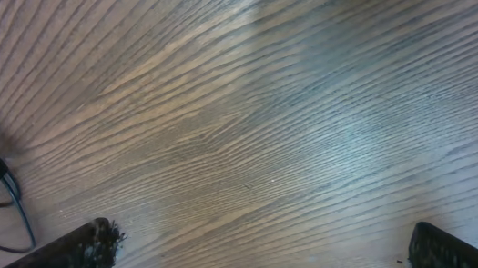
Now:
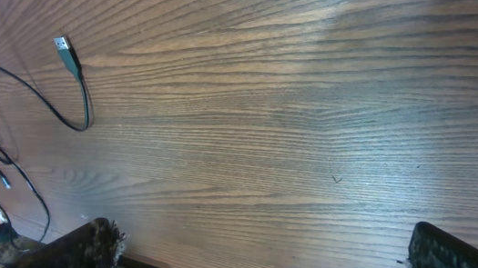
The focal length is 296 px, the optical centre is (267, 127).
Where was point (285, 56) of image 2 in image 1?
[151, 102]
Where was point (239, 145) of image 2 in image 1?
[162, 189]
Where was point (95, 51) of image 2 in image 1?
[6, 155]
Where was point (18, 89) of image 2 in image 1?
out of view
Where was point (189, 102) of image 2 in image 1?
[103, 168]
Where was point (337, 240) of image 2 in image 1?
[282, 237]
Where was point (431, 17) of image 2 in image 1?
[234, 32]
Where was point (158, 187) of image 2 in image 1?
[122, 252]
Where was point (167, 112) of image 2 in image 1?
[92, 183]
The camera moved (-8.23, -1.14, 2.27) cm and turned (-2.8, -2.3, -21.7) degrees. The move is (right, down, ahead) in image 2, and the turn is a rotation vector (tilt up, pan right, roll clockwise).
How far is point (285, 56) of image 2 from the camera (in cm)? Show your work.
Match in image 1: (151, 102)
Lens distortion: small
Corrected for the turn = (151, 102) rotated by (2.8, 2.3, 21.7) degrees = (183, 49)
Disparity in x = 183 - 285 = -102 px
Pixels from centre = 183 - 267 = -84 px
Depth = (focal length * move right - pixels from centre * move ahead) / disparity = (296 * (-8.23) - (-84) * 2.27) / (-102) = (-2436.08 - (-190.68)) / (-102) = -2245.4 / (-102) = 22.0 cm
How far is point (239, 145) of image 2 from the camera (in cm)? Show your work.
Match in image 1: (162, 189)
Lens distortion: small
Corrected for the turn = (162, 189) rotated by (2.8, 2.3, 21.7) degrees = (163, 134)
Disparity in x = 163 - 239 = -76 px
Pixels from centre = 163 - 267 = -104 px
Depth = (focal length * move right - pixels from centre * move ahead) / disparity = (296 * (-8.23) - (-104) * 2.27) / (-76) = (-2436.08 - (-236.08)) / (-76) = -2200 / (-76) = 28.9 cm
